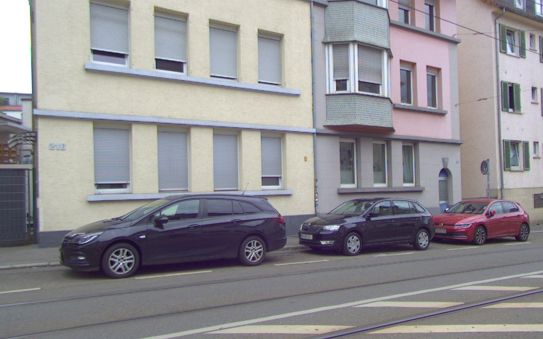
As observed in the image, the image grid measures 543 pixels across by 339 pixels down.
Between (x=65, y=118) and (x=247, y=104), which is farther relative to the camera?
(x=247, y=104)

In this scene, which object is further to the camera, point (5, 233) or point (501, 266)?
point (5, 233)

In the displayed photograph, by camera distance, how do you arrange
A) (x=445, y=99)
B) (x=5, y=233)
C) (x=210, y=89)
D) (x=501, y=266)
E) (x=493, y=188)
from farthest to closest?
(x=493, y=188) → (x=445, y=99) → (x=210, y=89) → (x=5, y=233) → (x=501, y=266)

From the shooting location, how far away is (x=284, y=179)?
13.7 m

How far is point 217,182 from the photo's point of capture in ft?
41.5

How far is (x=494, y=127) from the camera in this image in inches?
806

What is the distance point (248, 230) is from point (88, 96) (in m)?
5.62

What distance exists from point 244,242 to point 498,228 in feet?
32.2

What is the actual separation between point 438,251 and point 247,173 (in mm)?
6028

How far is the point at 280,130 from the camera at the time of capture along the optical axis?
13.9m

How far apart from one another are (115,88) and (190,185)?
3289 millimetres

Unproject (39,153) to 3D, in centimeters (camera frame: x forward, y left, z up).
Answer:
(991, 576, 38)

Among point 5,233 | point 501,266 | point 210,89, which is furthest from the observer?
point 210,89

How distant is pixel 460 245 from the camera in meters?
11.3

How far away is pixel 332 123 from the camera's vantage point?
14.9 meters

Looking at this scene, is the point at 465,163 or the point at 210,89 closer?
the point at 210,89

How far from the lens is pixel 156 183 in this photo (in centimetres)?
1152

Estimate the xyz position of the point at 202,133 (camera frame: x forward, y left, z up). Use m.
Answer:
(12.16, 2.11, 1.03)

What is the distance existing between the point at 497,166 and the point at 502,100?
3.37 metres

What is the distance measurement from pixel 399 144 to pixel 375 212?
7218 millimetres

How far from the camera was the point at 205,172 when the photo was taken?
39.9ft

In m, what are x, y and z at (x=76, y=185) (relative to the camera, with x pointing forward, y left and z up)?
(10.30, 5.03, -0.40)

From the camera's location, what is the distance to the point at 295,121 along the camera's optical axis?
1402 cm
